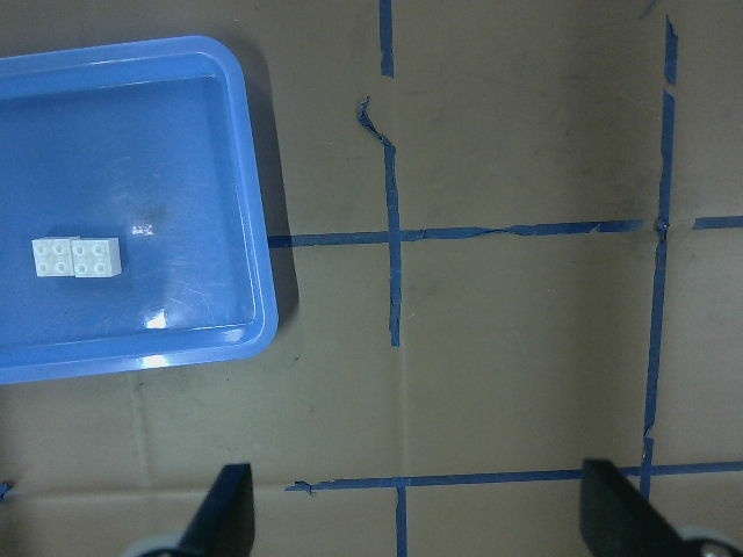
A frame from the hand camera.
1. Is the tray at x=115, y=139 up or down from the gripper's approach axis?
It's up in the gripper's frame.
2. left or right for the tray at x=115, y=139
I'd say left.
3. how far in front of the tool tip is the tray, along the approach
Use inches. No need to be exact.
About 13 in, forward only.
